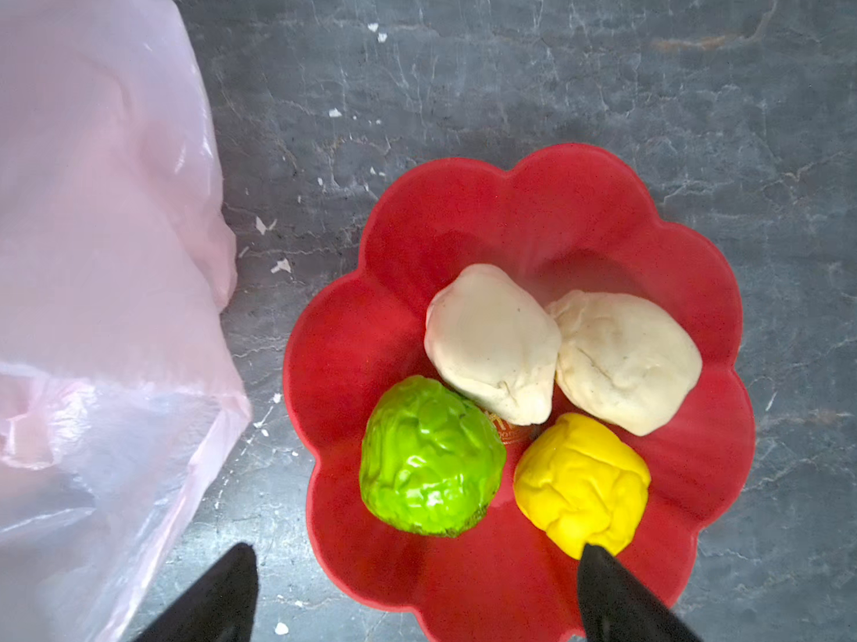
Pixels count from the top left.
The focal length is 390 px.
right or left: where does the green netted ball have to go to get to the yellow lumpy fruit at [582, 481]?
Answer: right
For the green netted ball to reach the red flower-shaped dish at [521, 207], which vertical direction in the image does it need to move?
Answer: up
Based on the image, is the green netted ball more than 5 cm across?
Answer: Yes
